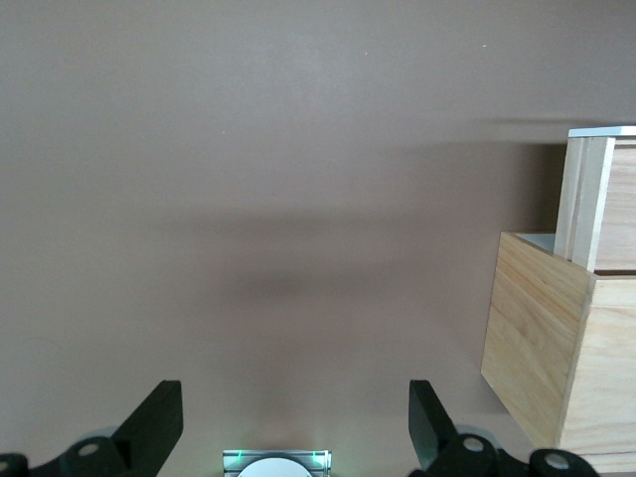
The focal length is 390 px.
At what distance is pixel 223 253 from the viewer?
586 mm

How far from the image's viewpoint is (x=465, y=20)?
506 mm

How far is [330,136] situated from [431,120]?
0.476ft

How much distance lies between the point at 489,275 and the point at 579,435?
0.241 meters

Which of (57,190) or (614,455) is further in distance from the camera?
(57,190)

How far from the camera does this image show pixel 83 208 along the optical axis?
1.824ft

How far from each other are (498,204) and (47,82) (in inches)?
25.80

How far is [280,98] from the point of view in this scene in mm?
525

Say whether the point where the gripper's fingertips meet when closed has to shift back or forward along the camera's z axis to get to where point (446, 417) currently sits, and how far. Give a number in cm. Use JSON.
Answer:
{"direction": "back", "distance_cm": 4.4}

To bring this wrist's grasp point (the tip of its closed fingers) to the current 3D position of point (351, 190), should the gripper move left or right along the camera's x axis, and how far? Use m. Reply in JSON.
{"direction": "right", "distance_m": 0.055}

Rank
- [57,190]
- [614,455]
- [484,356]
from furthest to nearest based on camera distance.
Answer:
[484,356] > [57,190] > [614,455]

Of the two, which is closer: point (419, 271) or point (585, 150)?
point (585, 150)

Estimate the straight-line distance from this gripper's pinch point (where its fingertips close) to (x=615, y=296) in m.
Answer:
0.416

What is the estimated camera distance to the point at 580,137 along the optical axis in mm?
437

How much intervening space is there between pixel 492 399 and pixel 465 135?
469 mm

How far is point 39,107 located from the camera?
20.24 inches

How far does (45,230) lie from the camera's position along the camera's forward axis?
22.14 inches

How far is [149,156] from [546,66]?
0.565 metres

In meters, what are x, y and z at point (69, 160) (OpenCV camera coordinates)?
(-0.354, -0.116, 0.535)

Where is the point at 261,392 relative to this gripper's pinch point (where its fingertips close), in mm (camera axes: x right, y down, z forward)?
(-92, 195, 498)

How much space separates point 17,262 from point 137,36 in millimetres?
379

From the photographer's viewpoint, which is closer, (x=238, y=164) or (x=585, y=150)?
(x=585, y=150)

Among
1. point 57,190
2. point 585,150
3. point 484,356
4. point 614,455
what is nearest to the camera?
point 585,150

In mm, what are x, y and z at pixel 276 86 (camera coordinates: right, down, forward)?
(-60, -211, 520)

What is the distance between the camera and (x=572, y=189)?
0.450m

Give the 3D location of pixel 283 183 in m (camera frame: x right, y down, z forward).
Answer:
(-0.054, -0.086, 0.559)

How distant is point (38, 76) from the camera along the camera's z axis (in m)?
0.503
